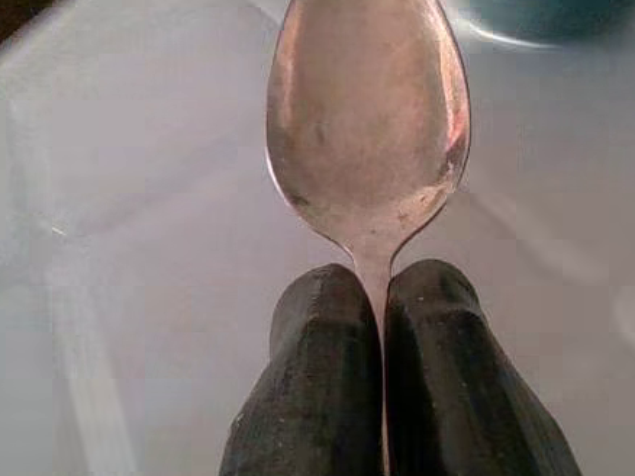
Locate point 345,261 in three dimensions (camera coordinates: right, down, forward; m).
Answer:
(0.006, 0.005, 0.129)

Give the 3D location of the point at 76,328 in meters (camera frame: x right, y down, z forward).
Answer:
(-0.055, 0.021, 0.133)

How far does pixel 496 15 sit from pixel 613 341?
12.1 cm

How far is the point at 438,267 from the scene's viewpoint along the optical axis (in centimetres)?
9.6

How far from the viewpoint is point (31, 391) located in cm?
12.4

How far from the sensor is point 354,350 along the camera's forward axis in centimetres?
7.0

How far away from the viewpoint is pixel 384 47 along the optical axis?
11.9cm

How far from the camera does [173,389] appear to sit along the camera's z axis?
4.54 inches

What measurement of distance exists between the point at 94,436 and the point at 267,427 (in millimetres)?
67

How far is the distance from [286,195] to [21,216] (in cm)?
9.3

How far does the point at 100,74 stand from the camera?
0.228 m

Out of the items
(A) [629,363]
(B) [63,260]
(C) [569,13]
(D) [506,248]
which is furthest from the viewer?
(C) [569,13]

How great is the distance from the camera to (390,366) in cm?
8.0

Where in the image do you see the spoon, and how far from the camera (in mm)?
(370, 103), 118 mm

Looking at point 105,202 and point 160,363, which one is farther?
point 105,202

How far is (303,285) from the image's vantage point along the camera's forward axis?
0.097 metres

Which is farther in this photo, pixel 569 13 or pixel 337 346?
pixel 569 13

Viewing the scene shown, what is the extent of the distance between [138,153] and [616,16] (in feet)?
0.510
